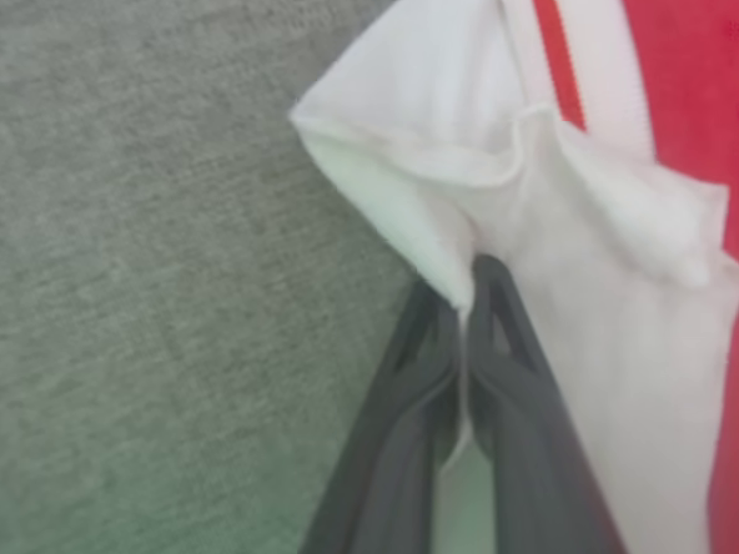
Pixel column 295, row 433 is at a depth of 10 cm.
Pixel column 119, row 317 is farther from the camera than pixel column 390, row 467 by 3 cm.
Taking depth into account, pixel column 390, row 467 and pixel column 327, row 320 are 3 cm apart.
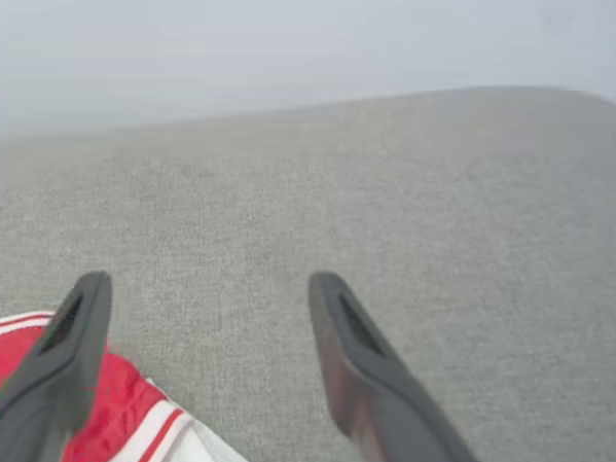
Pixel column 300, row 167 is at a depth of 35 cm.
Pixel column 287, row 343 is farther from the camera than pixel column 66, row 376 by 17 cm.
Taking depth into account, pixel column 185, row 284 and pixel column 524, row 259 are 18 cm apart.
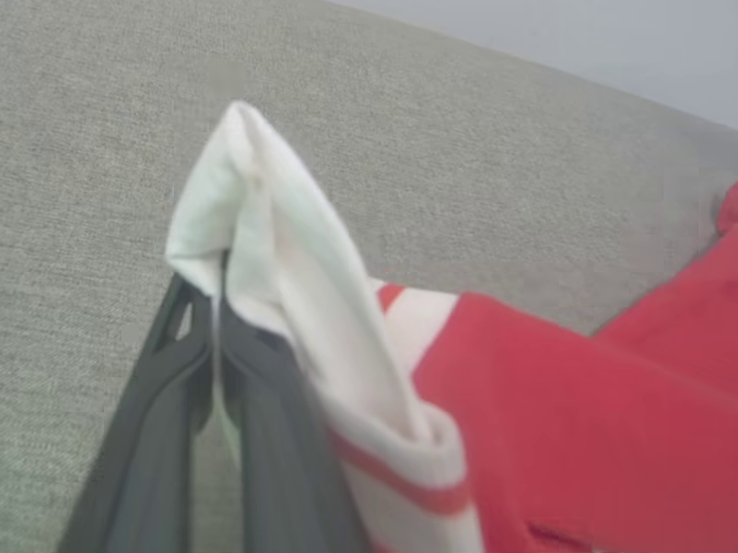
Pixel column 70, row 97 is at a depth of 19 cm.
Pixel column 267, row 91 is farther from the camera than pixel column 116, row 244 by 9 cm.
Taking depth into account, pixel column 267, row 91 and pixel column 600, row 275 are 17 cm apart.
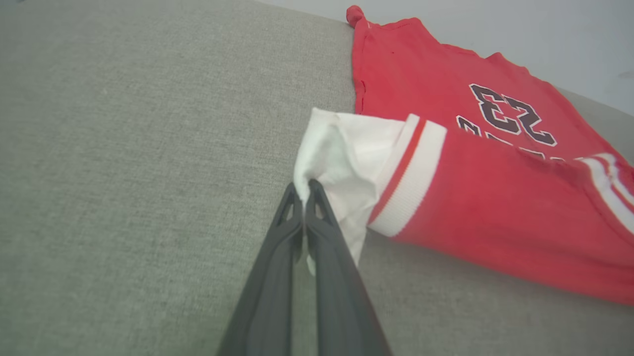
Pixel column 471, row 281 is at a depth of 15 cm.
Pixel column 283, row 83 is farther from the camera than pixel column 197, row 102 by 3 cm.
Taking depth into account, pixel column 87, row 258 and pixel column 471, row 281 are 22 cm apart.
